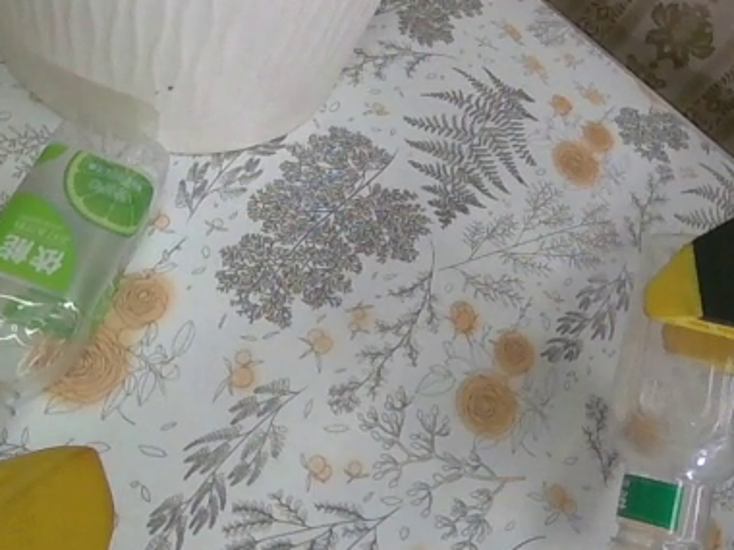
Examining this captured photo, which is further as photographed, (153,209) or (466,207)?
(466,207)

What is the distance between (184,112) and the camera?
1.390ft

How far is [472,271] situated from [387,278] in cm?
6.0

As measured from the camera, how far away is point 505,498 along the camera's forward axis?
429 mm

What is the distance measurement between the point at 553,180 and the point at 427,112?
0.106 meters

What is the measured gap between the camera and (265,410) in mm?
413

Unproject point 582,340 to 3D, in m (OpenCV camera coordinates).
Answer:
(0.143, 0.044, 0.492)

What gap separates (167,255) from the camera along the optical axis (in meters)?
0.434

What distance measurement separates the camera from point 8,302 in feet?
1.133

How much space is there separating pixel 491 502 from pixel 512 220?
19.2 cm

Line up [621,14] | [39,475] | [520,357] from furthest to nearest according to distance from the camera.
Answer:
[621,14] > [520,357] > [39,475]

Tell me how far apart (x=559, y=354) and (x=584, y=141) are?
19.0 cm

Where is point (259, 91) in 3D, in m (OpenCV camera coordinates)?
(-0.059, -0.102, 0.422)

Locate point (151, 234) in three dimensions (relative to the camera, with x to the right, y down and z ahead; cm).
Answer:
(-11.8, -2.4, 43.8)

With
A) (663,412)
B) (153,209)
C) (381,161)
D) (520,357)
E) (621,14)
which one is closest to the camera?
(663,412)

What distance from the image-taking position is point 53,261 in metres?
0.356

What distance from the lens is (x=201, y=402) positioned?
405 millimetres

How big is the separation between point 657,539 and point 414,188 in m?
0.266

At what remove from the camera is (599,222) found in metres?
0.543

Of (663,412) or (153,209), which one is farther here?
(153,209)

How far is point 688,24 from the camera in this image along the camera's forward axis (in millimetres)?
642

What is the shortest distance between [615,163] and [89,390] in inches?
15.99

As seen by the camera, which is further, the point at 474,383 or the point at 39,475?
the point at 474,383
